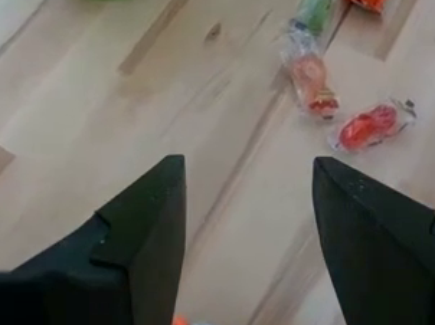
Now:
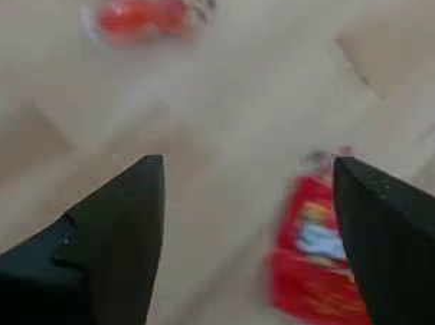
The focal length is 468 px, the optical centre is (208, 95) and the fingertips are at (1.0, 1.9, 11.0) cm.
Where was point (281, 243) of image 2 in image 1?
out of view
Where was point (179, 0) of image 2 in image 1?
[390, 108]
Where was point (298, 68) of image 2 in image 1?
out of view
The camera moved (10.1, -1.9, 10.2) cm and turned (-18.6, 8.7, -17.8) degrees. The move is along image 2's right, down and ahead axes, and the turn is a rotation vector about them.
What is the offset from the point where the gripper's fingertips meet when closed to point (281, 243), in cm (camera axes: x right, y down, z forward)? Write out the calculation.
Match in image 1: out of view, so can't triangulate
Depth by eye ~ 24.3 cm
Right of the camera = (x - centre x) * depth / focal length = (281 - 208) * 24.3 / 468 = 3.8 cm
Down from the camera = (y - centre y) * depth / focal length = (243 - 95) * 24.3 / 468 = 7.7 cm
Offset = (right, down, depth) - fingertips = (3.8, 7.7, 24.3) - (1.0, 1.9, 11.0) = (2.8, 5.8, 13.3) cm
Is that point where the fingertips would close? no
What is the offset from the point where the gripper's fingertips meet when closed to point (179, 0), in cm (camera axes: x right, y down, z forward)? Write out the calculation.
Match in image 1: (390, 108)
Lens distortion: small
With the camera's turn undone = (390, 108) rotated by (18.6, -8.7, 17.8) degrees = (327, 2)
Shift in x = 327 - 179 = 148 px
Pixels from centre = 327 - 208 = 119 px
Depth = (focal length * move right - pixels from centre * move ahead) / shift = (468 * 10.1 - 119 * 10.2) / 148 = (4726.8 - 1213.8) / 148 = 3513 / 148 = 23.7 cm
Right of the camera = (x - centre x) * depth / focal length = (179 - 208) * 23.7 / 468 = -1.5 cm
Down from the camera = (y - centre y) * depth / focal length = (0 - 95) * 23.7 / 468 = -4.8 cm
Offset = (right, down, depth) - fingertips = (-1.5, -4.8, 23.7) - (1.0, 1.9, 11.0) = (-2.5, -6.7, 12.7) cm
Is that point where the fingertips would close? no
